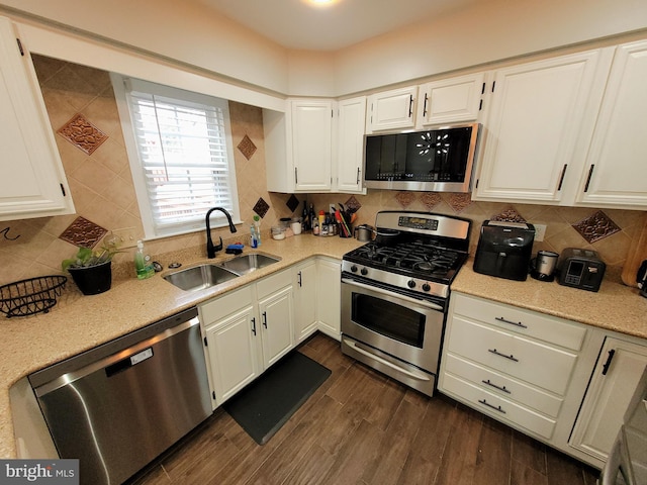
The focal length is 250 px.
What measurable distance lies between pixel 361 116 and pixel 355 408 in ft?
7.32

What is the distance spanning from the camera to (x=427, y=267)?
1.67m

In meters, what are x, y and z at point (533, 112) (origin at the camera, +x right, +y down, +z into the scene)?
(1.21, -0.75, 1.44)

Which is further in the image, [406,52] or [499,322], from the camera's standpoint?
[406,52]

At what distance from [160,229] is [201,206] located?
354 mm

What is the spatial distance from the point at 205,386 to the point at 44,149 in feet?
4.78

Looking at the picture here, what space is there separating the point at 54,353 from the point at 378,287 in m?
1.68

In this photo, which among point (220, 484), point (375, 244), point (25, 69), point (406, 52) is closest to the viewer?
point (25, 69)

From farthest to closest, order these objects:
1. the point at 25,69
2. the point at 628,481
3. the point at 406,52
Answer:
the point at 406,52 > the point at 25,69 > the point at 628,481

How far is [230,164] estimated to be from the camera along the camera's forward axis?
217 centimetres

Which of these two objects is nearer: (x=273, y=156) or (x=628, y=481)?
(x=628, y=481)

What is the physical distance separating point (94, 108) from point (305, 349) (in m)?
2.29

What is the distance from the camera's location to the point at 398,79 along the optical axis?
5.90 ft

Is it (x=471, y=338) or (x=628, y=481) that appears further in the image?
(x=471, y=338)

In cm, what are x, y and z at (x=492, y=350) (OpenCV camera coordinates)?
(102, 65, 149)

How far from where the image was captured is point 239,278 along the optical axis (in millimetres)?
1631

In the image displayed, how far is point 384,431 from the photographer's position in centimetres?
158

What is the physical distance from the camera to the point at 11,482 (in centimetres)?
62

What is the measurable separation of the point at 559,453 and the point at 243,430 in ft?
6.26

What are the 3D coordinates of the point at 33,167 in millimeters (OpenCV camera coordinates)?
(-1275, -332, 1094)

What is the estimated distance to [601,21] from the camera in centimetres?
121

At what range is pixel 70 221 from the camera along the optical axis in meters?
1.43

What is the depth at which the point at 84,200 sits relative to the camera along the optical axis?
146 cm
